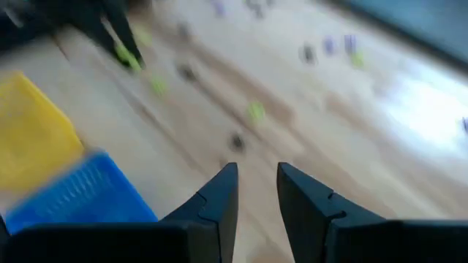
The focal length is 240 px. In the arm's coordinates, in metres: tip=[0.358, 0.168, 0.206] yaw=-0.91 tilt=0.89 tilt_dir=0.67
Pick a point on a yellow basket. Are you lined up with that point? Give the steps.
Yellow basket: at (30, 123)
Spot straight below the gripper: (248, 234)
Error right in the picture ≈ -0.343 m
Error up in the picture ≈ 0.162 m
Picture right, in the arm's axes = (cos(yaw), sin(yaw)) = (cos(-0.91), sin(-0.91)) = (0.614, -0.790)
Picture up, in the arm's axes = (-sin(yaw), cos(yaw)) = (0.790, 0.614)
Move = error right × picture right + error up × picture up = -0.343 × (0.614, -0.790) + 0.162 × (0.790, 0.614) = (-0.083, 0.370) m
New position = tip + move = (0.358, 0.168) + (-0.083, 0.370) = (0.275, 0.538) m
Distance to move = √((-0.083)² + 0.370²) = 0.379 m
Lined up (within 0.02 m)? 0.379 ≥ 0.02, so no
